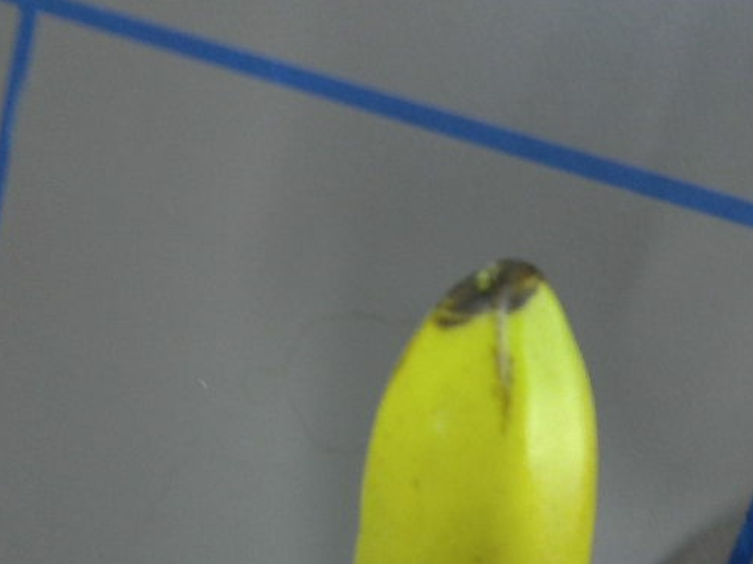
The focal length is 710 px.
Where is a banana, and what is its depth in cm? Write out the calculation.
Position in the image: (479, 488)
Edge pixels: (362, 490), (594, 502)
Span in pixels = √((594 − 362)² + (502 − 490)²) = 232 px
True span ≈ 4.1 cm
Depth = focal length × true span / span in pixels = 710 × 4.1 / 232 = 12.5 cm
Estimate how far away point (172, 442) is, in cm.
36.0
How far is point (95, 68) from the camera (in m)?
0.34
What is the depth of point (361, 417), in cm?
34.1
